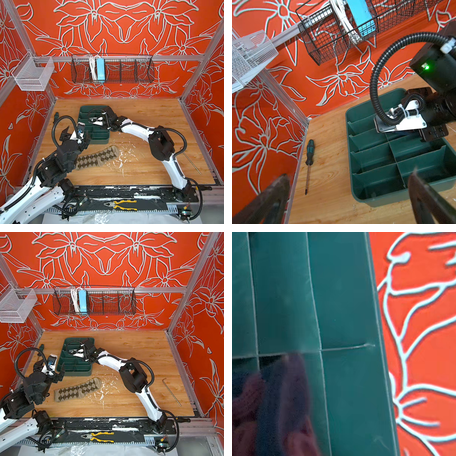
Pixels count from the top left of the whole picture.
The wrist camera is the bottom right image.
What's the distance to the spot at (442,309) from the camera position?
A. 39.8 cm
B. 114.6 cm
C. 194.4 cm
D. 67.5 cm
A.
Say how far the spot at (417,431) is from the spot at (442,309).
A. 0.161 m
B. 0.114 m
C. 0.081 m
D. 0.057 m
A.
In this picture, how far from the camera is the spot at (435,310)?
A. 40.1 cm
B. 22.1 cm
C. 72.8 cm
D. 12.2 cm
A.
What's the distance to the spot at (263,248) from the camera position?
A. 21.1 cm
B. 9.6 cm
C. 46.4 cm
A.
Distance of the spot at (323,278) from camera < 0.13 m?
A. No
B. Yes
A.
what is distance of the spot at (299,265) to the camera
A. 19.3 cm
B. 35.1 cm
A.
